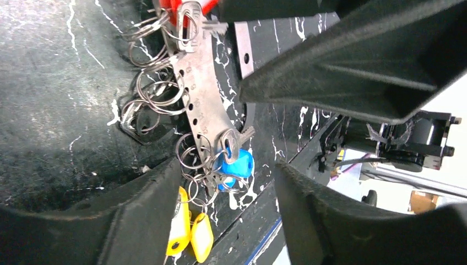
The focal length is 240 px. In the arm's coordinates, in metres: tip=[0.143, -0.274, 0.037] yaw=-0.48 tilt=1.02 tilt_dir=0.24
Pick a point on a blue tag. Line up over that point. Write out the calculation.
Blue tag: pixel (240, 168)
Going straight down, the gripper lands at: (204, 156)
Gap right in the image ≈ 0.033 m
Gap up in the image ≈ -0.019 m
Image right, in the arm's axes = (cos(yaw), sin(yaw)) = (cos(-0.48), sin(-0.48)) = (0.887, -0.462)
Image up, in the arm's axes = (-sin(yaw), cos(yaw)) = (0.462, 0.887)
Move = gap right × image right + gap up × image up = 0.033 × (0.887, -0.462) + (-0.019) × (0.462, 0.887) = (0.020, -0.032) m
New position = tip + move = (0.143, -0.274) + (0.020, -0.032) = (0.163, -0.306) m
Distance to move = √(0.020² + (-0.032)²) = 0.038 m
Already lined up (within 0.02 m)? 0.038 ≥ 0.02, so no
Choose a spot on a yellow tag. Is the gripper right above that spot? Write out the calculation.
Yellow tag: pixel (201, 232)
Going straight down, the gripper lands at: (204, 156)
Gap right in the image ≈ -0.002 m
Gap up in the image ≈ -0.061 m
Image right, in the arm's axes = (cos(yaw), sin(yaw)) = (cos(-0.48), sin(-0.48)) = (0.887, -0.462)
Image up, in the arm's axes = (-sin(yaw), cos(yaw)) = (0.462, 0.887)
Move = gap right × image right + gap up × image up = -0.002 × (0.887, -0.462) + (-0.061) × (0.462, 0.887) = (-0.030, -0.053) m
New position = tip + move = (0.143, -0.274) + (-0.030, -0.053) = (0.113, -0.327) m
Distance to move = √((-0.030)² + (-0.053)²) = 0.061 m
Lined up (within 0.02 m)? 0.061 ≥ 0.02, so no
